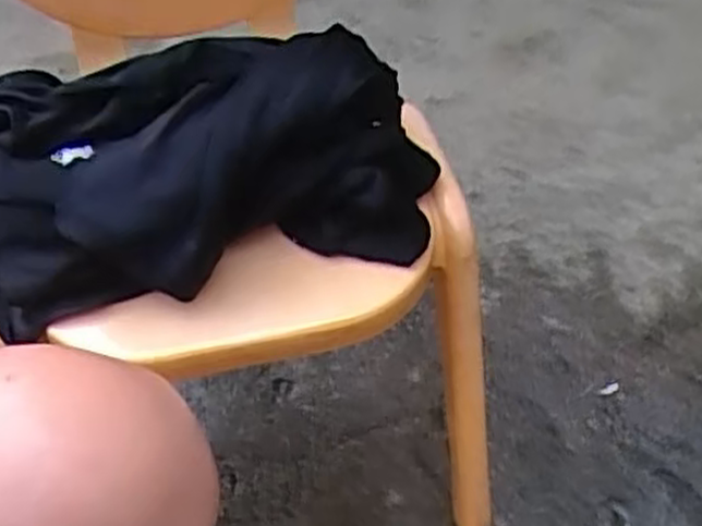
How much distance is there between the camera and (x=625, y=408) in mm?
802

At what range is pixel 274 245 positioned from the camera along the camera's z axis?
0.542 m

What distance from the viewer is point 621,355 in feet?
2.723

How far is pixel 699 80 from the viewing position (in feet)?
3.294

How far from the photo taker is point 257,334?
0.520 m

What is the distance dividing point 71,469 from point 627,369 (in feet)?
2.093

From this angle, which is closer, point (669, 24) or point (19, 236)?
point (19, 236)

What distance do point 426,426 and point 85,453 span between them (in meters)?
0.546

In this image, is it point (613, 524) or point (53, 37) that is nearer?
point (613, 524)

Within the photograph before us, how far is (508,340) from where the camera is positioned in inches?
33.51

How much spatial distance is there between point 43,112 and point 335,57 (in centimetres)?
18.6

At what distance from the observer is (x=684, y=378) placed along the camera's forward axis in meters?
0.806

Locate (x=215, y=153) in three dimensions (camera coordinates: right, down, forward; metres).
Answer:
(-0.081, -0.065, 0.518)

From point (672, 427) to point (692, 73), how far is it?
17.31 inches

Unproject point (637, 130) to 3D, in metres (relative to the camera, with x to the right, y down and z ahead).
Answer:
(0.319, -0.148, 0.997)

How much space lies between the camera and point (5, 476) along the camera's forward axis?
28.7cm

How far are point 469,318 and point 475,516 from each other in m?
0.188

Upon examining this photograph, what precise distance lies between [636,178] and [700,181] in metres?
0.066

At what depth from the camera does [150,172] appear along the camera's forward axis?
1.671 feet

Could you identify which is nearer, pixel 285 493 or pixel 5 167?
pixel 5 167

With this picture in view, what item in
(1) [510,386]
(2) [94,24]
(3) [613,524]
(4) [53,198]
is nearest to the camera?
(4) [53,198]

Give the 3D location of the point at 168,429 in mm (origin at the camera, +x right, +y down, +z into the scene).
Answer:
(-69, 63, 324)

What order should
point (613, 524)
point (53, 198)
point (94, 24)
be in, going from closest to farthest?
point (53, 198)
point (94, 24)
point (613, 524)
